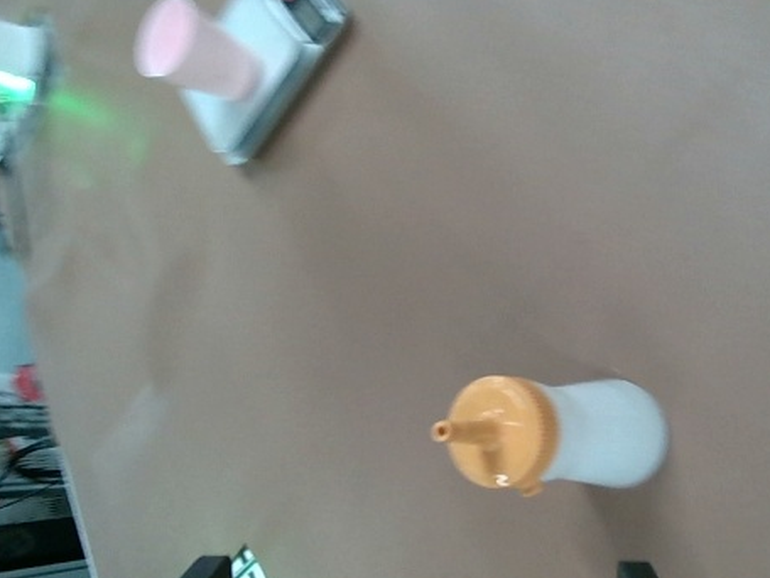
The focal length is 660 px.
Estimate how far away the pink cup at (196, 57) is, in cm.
59.8
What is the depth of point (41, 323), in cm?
93.3
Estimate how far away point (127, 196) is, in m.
0.84
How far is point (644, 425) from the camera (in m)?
0.40
